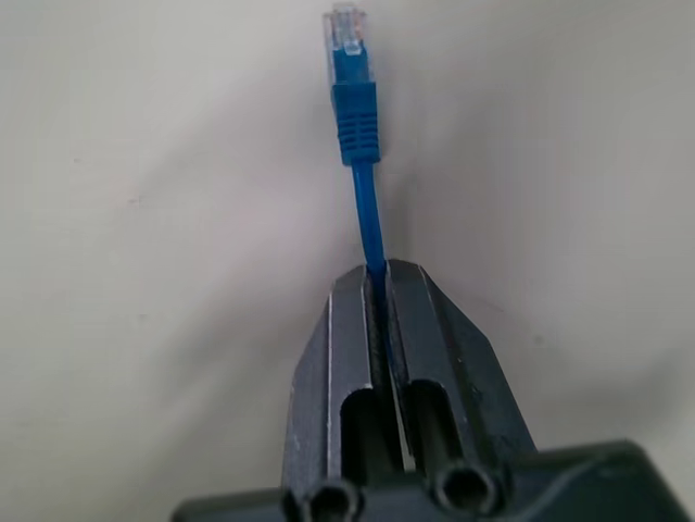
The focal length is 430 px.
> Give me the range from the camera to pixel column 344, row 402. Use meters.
0.065 m
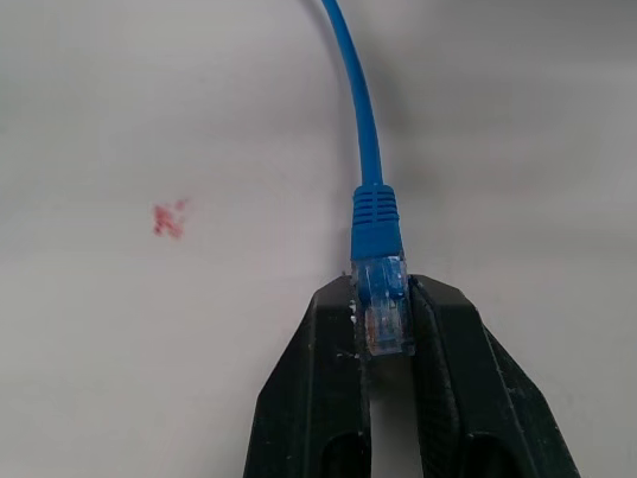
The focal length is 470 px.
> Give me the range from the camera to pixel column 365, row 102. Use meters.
0.120 m
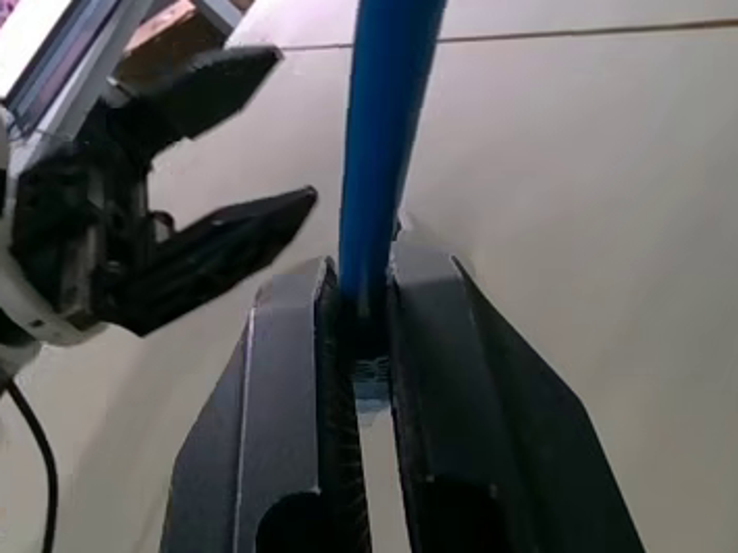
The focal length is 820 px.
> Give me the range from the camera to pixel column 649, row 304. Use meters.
0.248 m
